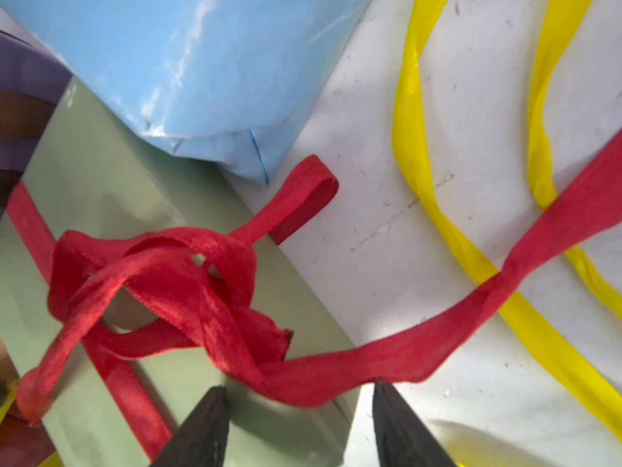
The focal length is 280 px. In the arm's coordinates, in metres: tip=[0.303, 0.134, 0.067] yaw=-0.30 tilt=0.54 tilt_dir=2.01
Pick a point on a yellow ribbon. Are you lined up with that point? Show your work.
Yellow ribbon: pixel (543, 341)
Where the gripper would land: (299, 400)
Offset right in the image ≈ 0.084 m
Offset up in the image ≈ 0.013 m
Image right, in the arm's axes = (cos(yaw), sin(yaw)) = (cos(-0.30), sin(-0.30)) = (0.955, -0.296)
Image up, in the arm's axes = (-sin(yaw), cos(yaw)) = (0.296, 0.955)
Move = offset right × image right + offset up × image up = 0.084 × (0.955, -0.296) + 0.013 × (0.296, 0.955) = (0.084, -0.012) m
Target = tip + move = (0.303, 0.134) + (0.084, -0.012) = (0.387, 0.122) m
Length of the move = √(0.084² + (-0.012)²) = 0.085 m
Lined up (within 0.02 m)? 0.085 ≥ 0.02, so no
